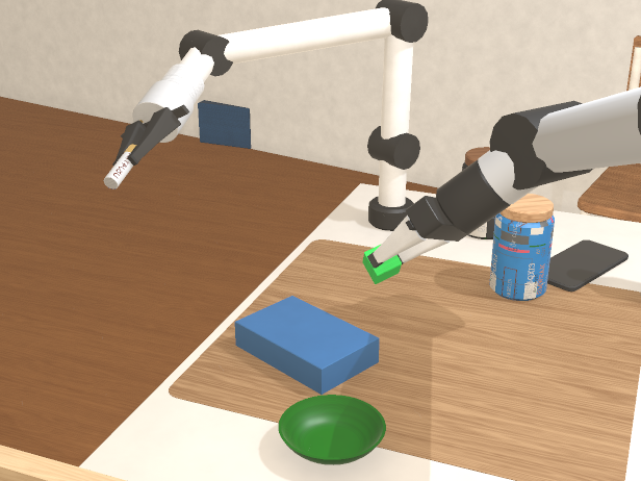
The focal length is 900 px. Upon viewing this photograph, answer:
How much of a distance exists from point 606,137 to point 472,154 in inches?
21.93

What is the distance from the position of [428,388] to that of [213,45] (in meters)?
0.56

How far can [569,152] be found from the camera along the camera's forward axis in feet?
2.84

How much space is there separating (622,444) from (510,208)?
343 mm

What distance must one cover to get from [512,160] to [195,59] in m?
0.47

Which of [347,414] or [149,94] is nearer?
[347,414]

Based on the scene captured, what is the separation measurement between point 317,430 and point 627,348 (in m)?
0.41

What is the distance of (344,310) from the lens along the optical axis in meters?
1.16

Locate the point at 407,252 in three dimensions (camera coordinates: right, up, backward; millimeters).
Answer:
(107, -15, -1106)

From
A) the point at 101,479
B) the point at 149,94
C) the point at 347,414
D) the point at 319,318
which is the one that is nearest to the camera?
the point at 101,479

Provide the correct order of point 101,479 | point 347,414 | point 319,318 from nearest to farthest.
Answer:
point 101,479 → point 347,414 → point 319,318

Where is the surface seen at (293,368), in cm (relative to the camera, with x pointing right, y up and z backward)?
(-3.0, -14.2, -100.4)

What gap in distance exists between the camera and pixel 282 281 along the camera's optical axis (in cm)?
123.0

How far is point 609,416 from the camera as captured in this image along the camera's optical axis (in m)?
0.95

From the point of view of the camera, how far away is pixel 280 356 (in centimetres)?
101.6

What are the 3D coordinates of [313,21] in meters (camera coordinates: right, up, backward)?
(-0.009, 0.308, -1.261)

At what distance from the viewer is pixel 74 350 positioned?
2662 mm

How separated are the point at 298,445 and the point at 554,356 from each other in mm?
345

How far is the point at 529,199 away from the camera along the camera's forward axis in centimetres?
116.4

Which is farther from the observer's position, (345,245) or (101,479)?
(345,245)

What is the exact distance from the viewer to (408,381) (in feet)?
3.30

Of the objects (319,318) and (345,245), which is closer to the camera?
(319,318)

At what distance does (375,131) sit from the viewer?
1.36 meters
